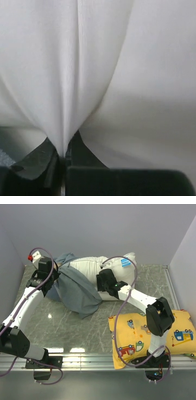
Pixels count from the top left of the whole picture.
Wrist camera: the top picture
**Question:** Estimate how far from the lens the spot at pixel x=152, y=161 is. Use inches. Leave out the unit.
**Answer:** 6

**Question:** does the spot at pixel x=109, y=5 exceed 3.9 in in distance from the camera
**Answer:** Yes.

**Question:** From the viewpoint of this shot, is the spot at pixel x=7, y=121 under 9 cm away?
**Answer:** No.

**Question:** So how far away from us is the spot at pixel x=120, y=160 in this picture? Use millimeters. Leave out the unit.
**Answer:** 163

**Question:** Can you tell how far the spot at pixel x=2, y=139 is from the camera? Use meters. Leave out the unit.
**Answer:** 0.17

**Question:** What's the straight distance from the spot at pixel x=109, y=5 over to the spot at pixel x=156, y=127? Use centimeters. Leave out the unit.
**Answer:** 8

